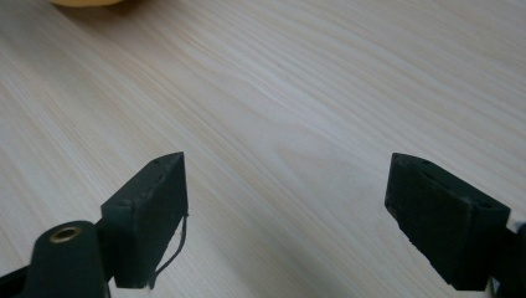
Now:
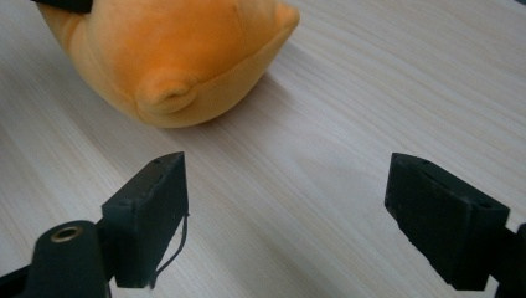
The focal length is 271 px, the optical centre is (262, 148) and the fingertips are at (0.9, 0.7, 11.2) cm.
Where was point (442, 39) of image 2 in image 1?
[425, 27]
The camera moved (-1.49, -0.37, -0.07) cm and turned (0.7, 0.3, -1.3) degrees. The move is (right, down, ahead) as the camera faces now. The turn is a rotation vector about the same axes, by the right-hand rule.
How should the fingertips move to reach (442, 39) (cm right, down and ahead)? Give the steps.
Match in image 1: (425, 27)
Lens distortion: small
Without the rotation = (425, 27) rotated by (-0.7, -0.3, 1.3) degrees = (425, 35)
Parallax in x = 425 − 442 = -17 px
Pixels from centre = 425 − 262 = 163 px
Depth = (focal length × move right − pixels from centre × move ahead) ÷ parallax = (271 × (-1.49) − 163 × (-0.07)) ÷ (-17) = (-403.79 − (-11.41)) ÷ (-17) = -392.38 ÷ (-17) = 23.1 cm
Right of the camera ≈ 15.5 cm
Down from the camera ≈ -9.5 cm
Offset = (right, down, depth) − fingertips = (15.5, -9.5, 23.1) − (0.9, 0.7, 11.2) = (14.6, -10.2, 11.9) cm
Between the fingers? no
